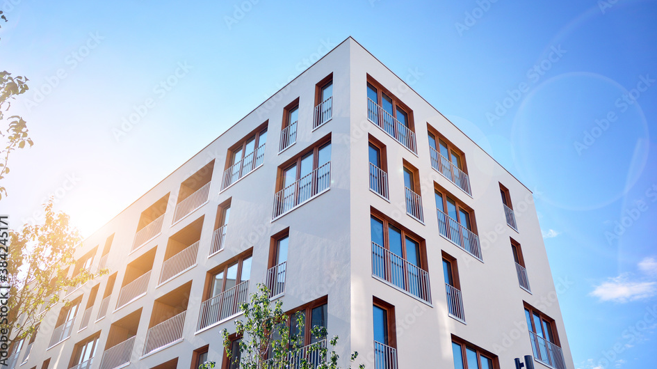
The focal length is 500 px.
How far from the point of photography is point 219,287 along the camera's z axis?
756 inches

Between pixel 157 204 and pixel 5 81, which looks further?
pixel 157 204

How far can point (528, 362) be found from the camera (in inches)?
615

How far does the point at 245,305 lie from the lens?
12212mm

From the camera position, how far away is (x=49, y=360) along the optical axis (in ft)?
90.0

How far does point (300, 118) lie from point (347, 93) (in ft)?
8.38

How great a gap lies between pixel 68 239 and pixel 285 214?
8395 mm

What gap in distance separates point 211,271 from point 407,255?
813 centimetres

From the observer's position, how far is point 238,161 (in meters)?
22.8

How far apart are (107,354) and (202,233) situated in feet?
24.6

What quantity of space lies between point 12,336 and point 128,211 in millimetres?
12004

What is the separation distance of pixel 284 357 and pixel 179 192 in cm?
1567

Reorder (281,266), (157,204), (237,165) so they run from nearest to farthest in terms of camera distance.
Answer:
1. (281,266)
2. (237,165)
3. (157,204)

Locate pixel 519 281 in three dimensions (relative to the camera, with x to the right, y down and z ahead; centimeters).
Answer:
(831, 421, 2148)

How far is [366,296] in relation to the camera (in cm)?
1387

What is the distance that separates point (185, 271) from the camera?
21202 millimetres

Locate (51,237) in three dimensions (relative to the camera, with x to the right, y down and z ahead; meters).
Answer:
(-10.13, 1.94, 18.28)

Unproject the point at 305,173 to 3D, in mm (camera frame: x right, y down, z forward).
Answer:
(-842, -425, 18292)

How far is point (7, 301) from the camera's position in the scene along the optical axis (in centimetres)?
1546

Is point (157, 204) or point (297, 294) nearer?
point (297, 294)

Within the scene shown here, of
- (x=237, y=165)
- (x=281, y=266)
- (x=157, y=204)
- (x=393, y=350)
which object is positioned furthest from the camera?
(x=157, y=204)

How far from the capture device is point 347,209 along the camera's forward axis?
1518 cm
